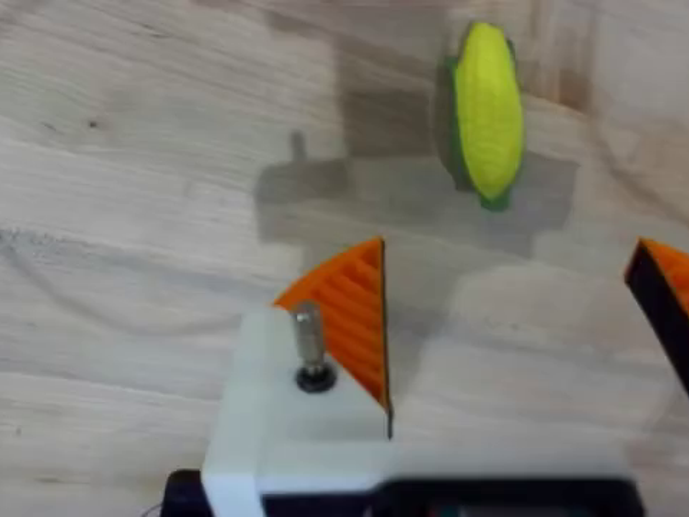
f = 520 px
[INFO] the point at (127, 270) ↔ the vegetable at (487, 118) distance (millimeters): 213
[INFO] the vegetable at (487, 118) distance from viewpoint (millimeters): 270
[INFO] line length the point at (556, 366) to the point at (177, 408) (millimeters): 245
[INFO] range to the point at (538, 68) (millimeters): 292
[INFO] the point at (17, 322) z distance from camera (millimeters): 302
